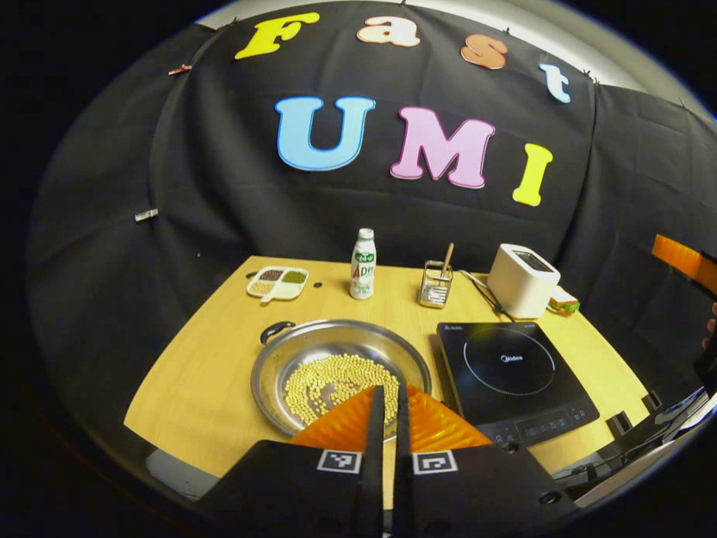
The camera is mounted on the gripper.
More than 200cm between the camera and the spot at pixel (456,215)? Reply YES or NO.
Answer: NO
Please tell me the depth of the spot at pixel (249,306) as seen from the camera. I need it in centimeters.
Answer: Its depth is about 60.3cm.
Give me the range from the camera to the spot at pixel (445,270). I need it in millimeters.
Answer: The depth is 668mm.
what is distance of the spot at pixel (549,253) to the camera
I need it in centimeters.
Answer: 91.7cm from the camera.
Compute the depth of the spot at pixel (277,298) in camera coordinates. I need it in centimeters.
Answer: Roughly 63.5cm from the viewpoint.
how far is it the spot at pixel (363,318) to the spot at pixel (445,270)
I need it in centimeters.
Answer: It comes to 27.8cm.
